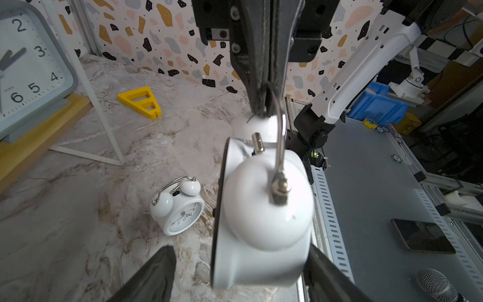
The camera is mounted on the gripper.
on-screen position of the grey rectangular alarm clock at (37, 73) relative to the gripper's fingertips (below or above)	above
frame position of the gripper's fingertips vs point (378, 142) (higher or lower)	lower
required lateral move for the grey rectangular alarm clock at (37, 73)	left
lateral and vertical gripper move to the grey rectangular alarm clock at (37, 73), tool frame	left: 9.7 inches / up: 3.2 inches
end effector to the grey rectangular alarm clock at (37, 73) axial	6.6 inches
